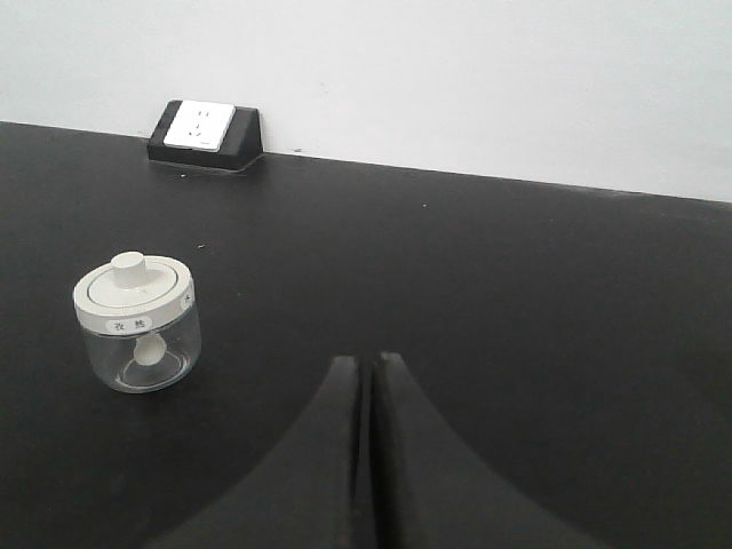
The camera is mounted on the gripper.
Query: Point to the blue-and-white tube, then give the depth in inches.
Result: This image doesn't seem to have a blue-and-white tube in it.
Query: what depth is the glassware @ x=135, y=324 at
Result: 15.1 in
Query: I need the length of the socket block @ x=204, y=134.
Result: 6.0 in
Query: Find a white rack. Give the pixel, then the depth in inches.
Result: I don't see a white rack.
